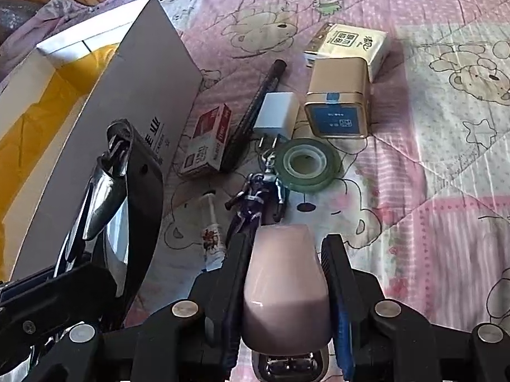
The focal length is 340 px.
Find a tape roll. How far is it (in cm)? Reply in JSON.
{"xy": [308, 165], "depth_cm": 27.6}
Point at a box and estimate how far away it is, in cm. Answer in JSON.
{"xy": [212, 127], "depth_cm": 30.3}
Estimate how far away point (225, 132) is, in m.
0.308
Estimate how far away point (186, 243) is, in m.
0.269
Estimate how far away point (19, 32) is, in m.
0.635
